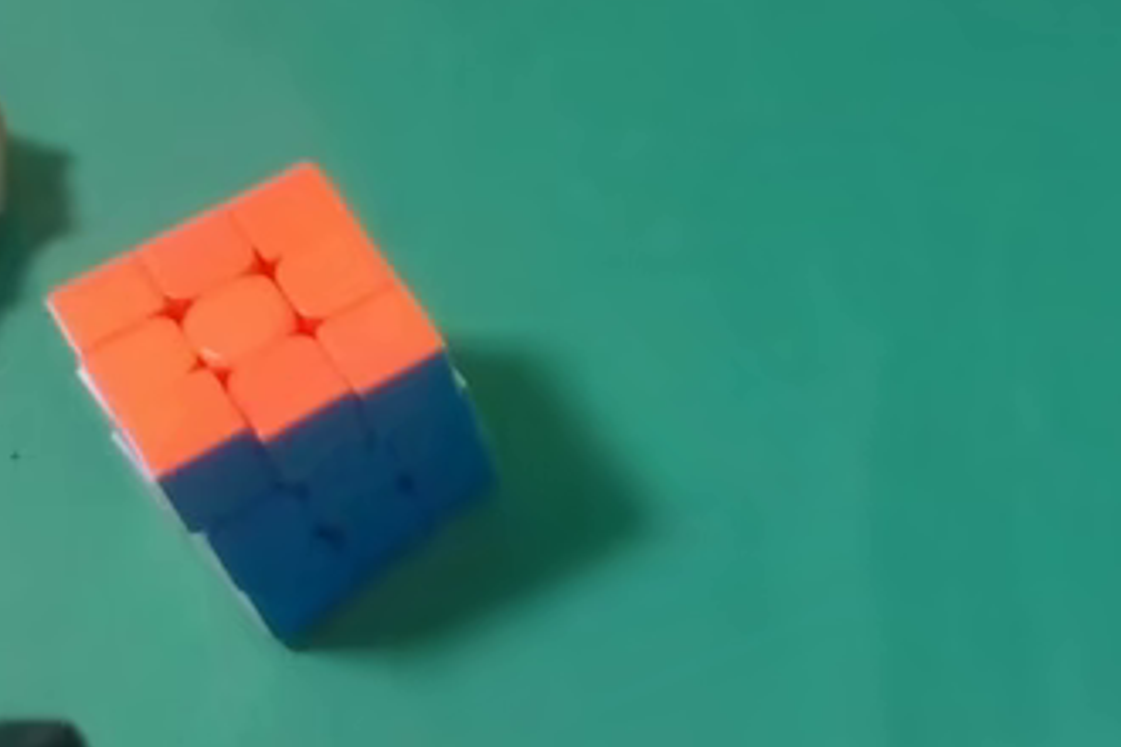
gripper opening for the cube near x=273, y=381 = 0.06 m
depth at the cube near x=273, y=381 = 0.37 m
